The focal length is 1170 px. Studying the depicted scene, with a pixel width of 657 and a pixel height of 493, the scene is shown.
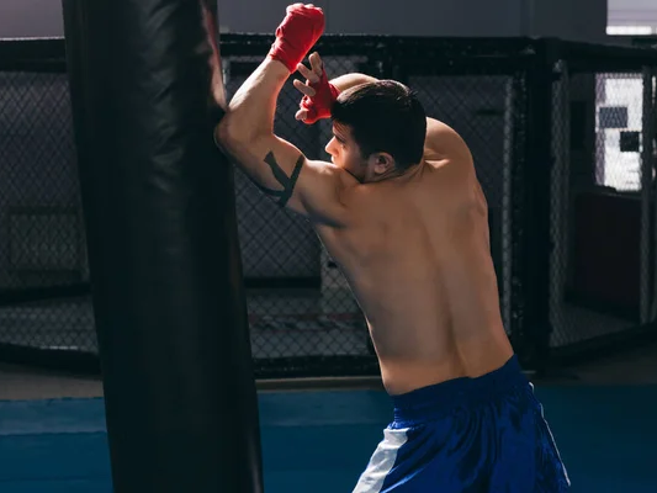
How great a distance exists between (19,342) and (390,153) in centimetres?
644

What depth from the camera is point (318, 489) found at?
16.2ft

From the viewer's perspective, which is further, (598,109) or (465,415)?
(598,109)

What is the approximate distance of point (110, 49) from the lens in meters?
2.67

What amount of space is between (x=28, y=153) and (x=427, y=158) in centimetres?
770

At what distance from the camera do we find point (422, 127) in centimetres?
277

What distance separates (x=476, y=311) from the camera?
2889 millimetres

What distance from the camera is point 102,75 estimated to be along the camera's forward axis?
2.68 meters

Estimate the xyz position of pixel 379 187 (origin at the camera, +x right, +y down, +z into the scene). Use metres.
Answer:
(0.12, -0.14, 2.79)

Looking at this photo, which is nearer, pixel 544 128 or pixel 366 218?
pixel 366 218

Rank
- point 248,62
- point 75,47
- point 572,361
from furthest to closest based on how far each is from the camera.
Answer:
point 248,62 > point 572,361 > point 75,47

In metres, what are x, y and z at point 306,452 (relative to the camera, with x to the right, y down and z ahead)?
(-0.10, 0.97, 5.50)

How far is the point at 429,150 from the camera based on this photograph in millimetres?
3016

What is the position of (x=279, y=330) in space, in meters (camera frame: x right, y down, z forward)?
(-0.38, 0.64, 8.90)

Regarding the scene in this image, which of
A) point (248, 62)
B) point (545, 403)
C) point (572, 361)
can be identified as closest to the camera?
point (545, 403)

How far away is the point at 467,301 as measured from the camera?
2868 millimetres

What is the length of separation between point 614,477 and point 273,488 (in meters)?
1.51

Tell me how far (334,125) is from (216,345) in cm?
60

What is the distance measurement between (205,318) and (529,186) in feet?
15.2

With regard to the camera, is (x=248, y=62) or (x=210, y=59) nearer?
(x=210, y=59)

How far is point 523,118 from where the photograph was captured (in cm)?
710

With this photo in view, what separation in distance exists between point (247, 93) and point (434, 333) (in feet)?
2.45

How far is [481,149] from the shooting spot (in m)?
10.4
